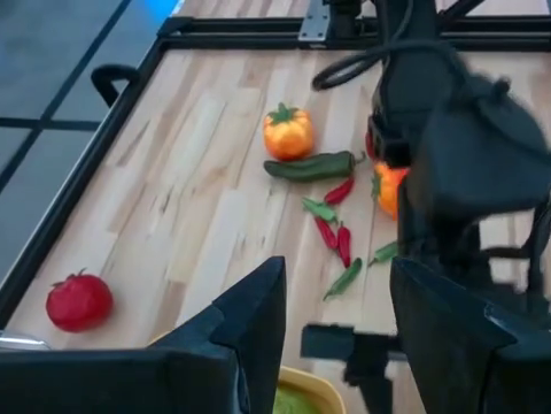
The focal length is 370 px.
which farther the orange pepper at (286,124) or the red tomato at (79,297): the orange pepper
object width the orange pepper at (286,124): 6.8 centimeters
